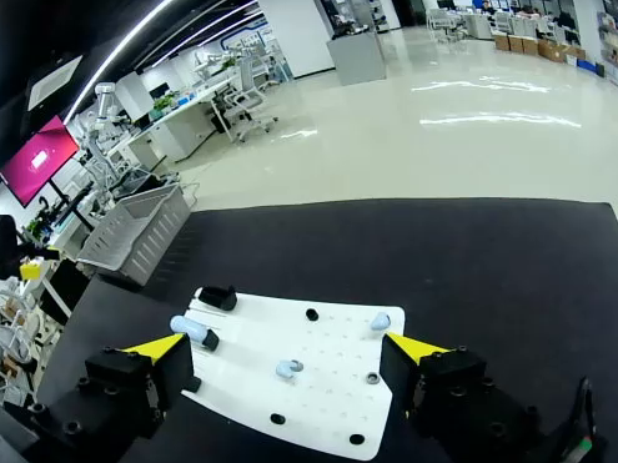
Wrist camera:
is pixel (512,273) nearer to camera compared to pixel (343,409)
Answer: no
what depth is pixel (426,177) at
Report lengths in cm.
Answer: 155.3 cm
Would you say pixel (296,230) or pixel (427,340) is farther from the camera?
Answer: pixel (296,230)
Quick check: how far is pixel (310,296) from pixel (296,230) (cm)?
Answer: 12.4 cm
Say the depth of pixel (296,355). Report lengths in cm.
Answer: 25.9 cm
